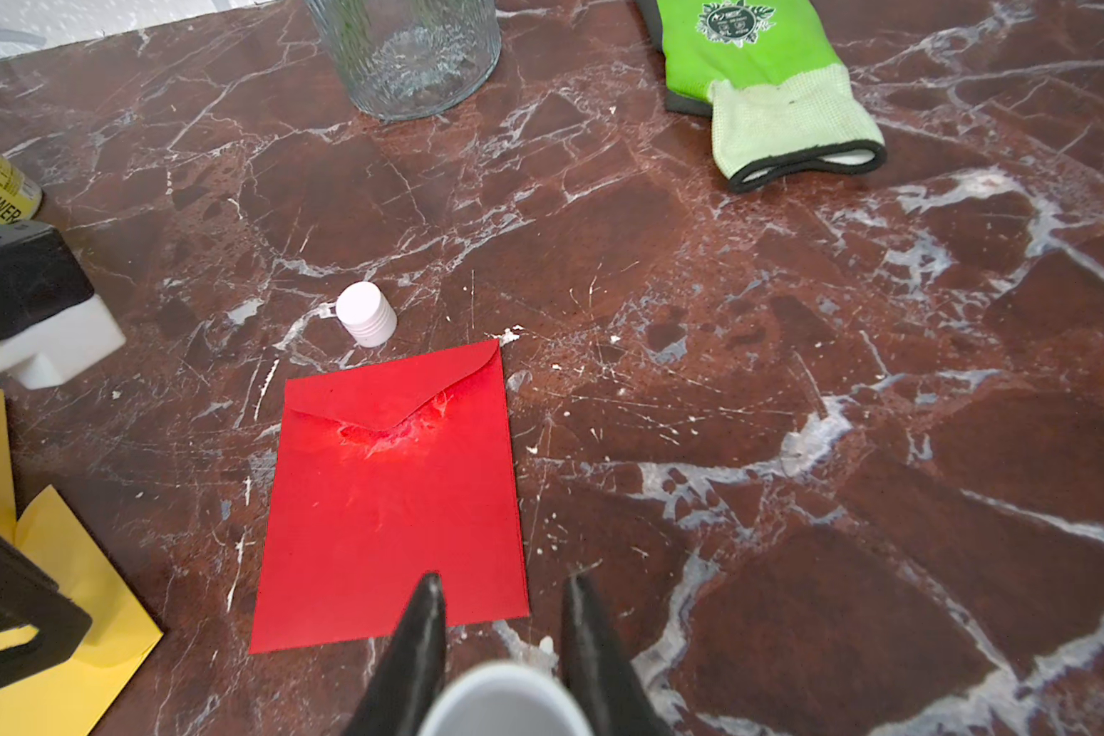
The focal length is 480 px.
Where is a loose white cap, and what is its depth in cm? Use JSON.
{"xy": [365, 313], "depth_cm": 23.4}
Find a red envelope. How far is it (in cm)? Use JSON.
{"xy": [394, 503], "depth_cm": 20.2}
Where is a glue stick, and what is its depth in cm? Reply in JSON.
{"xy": [502, 703], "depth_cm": 7.1}
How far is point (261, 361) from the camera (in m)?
0.259
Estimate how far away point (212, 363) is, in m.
0.264
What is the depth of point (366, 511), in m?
0.202
